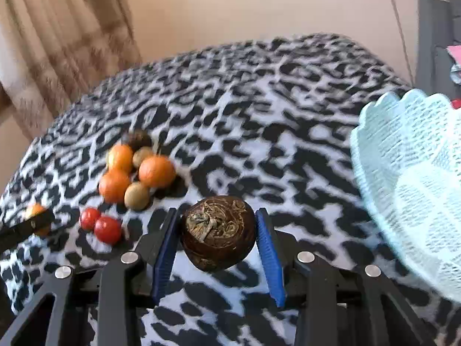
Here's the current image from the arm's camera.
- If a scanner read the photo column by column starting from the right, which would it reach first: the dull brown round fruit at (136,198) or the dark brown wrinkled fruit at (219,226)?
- the dark brown wrinkled fruit
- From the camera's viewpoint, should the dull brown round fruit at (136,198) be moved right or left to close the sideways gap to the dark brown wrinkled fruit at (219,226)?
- right
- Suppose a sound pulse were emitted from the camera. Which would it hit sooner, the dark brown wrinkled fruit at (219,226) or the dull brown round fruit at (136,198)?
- the dark brown wrinkled fruit
